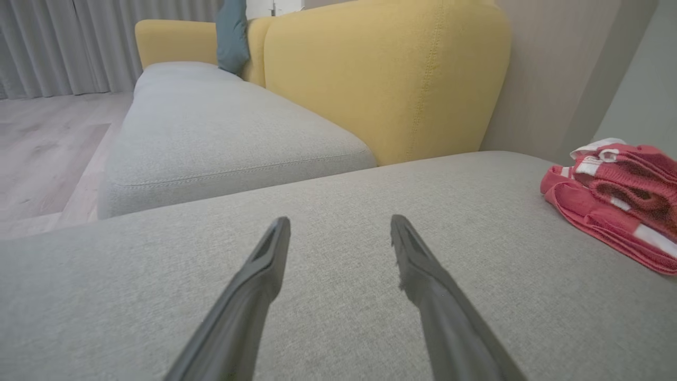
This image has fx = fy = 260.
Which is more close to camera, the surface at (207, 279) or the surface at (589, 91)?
The surface at (207, 279).
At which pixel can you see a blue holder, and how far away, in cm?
I can't spot any blue holder.
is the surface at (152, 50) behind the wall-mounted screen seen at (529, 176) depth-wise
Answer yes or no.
This image doesn't seem to have a wall-mounted screen in it.
